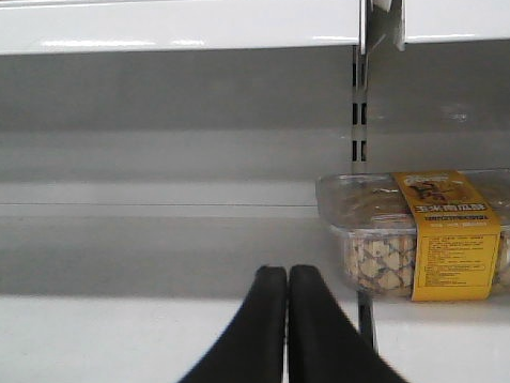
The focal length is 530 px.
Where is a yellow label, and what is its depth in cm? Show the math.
Pixel: (459, 226)
Endpoints: (417, 239), (500, 227)
Size in the image = sqrt((500 - 417)**2 + (239 - 227)**2) = 84 px
True size ~ 7.2 cm
Depth = focal length * true size / size in the image = 530 * 7.2 / 84 = 45.4 cm
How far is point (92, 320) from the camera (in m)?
0.524
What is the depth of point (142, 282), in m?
0.588
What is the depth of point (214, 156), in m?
0.716
